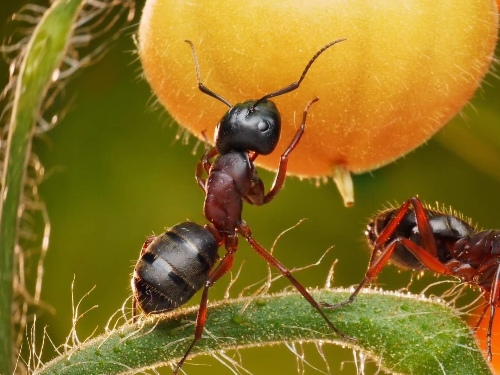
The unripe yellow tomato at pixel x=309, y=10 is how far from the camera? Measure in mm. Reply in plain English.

The range from the camera to the unripe yellow tomato at pixel x=309, y=10 is 47 mm.

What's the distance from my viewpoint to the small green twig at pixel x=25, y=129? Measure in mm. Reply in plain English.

The depth of the small green twig at pixel x=25, y=129 is 52 mm.

